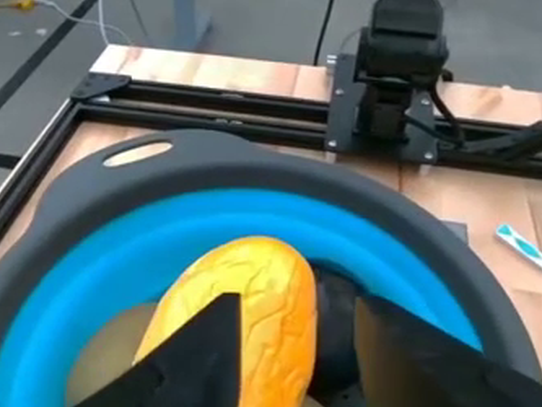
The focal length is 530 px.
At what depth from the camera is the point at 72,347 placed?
21.4 cm

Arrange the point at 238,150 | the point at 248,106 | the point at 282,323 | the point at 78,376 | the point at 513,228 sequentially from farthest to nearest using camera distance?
the point at 248,106, the point at 513,228, the point at 238,150, the point at 78,376, the point at 282,323

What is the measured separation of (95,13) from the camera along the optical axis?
107.99 inches

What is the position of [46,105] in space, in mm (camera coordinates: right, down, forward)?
(-938, -410, 2181)

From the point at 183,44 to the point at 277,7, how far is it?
65.0 centimetres

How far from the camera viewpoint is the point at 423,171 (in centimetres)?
61.1

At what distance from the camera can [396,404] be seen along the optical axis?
3.29 inches

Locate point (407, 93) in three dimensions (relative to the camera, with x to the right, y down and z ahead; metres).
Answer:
(0.147, -0.118, 0.581)

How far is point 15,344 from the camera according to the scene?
0.195m

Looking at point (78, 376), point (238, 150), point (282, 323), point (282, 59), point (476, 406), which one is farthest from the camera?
point (282, 59)

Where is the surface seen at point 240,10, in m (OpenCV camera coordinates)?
(-0.165, -1.005, 2.796)

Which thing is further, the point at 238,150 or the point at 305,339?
the point at 238,150

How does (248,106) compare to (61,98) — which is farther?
(61,98)

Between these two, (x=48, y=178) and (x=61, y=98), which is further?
(x=61, y=98)

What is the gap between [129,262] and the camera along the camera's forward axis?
238 millimetres

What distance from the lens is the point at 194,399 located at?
6.3 cm

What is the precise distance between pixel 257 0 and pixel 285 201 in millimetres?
2849

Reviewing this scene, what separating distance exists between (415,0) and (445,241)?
0.377 metres

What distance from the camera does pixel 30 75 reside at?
91.60 inches

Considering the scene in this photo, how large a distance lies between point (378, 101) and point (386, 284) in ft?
1.263

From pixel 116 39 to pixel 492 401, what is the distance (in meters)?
2.724

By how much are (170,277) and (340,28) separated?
263.7cm

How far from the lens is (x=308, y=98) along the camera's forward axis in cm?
70.5
